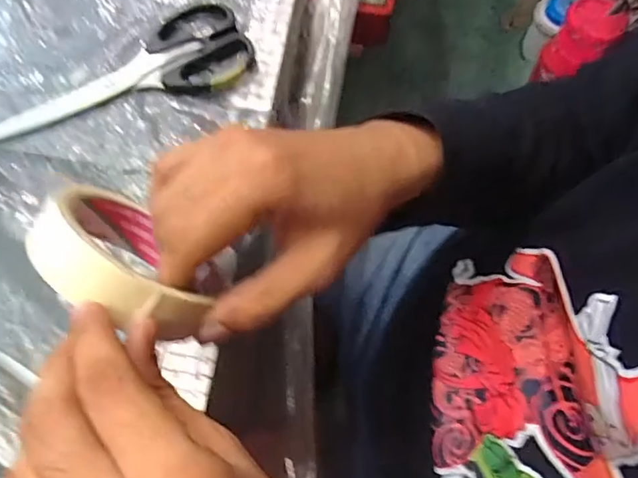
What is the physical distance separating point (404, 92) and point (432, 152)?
63.63 inches

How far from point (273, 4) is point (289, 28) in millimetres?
28

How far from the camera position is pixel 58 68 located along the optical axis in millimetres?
379

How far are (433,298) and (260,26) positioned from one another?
315mm

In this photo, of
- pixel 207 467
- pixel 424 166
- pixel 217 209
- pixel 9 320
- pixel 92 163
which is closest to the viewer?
pixel 207 467

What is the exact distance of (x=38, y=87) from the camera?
370 mm

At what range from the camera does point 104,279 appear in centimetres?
20.1

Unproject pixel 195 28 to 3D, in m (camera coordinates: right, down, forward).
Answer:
(-0.094, -0.159, 0.393)

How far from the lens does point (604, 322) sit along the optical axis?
276mm

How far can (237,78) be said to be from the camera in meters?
0.380

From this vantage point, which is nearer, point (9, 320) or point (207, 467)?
point (207, 467)

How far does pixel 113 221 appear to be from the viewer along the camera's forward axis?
270 mm

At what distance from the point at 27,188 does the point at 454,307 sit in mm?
318

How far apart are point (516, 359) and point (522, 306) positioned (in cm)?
4.2

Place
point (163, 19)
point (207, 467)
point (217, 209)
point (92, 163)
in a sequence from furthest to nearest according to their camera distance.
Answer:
point (163, 19)
point (92, 163)
point (217, 209)
point (207, 467)

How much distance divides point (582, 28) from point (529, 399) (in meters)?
1.170

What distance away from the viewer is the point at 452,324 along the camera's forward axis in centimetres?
39.1

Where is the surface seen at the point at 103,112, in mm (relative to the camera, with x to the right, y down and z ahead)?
(-154, -90, 364)

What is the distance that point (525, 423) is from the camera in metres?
0.329

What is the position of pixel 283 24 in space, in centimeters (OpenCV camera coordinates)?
(-2.8, -16.6, 40.6)

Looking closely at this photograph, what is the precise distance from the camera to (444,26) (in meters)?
1.764

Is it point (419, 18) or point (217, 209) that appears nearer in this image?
point (217, 209)

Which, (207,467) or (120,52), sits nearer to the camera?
(207,467)
